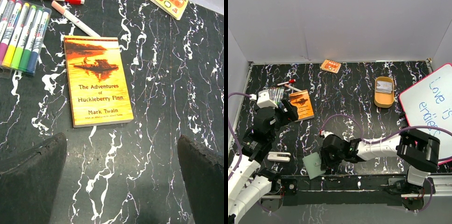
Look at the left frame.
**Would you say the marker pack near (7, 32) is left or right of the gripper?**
Left

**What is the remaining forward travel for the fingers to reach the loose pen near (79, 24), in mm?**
320 mm

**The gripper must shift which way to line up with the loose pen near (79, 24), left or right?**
Left

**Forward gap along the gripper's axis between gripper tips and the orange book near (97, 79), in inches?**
8.1 in

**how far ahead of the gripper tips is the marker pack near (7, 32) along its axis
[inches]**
9.7 in

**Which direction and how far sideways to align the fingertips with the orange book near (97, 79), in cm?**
Left by 4.8 cm

